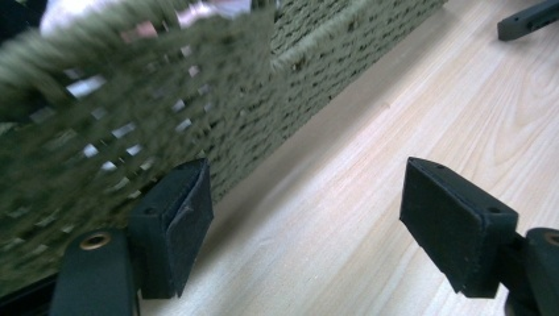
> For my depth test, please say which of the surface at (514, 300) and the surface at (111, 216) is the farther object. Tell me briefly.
The surface at (111, 216).
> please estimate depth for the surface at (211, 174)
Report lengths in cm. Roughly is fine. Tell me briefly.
Estimated at 13 centimeters.
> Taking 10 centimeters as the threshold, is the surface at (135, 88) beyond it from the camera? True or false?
False
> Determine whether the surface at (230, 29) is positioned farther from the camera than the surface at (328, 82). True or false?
False
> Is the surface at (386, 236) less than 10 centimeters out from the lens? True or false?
False
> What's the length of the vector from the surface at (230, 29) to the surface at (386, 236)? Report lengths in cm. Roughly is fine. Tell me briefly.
About 14 centimeters.
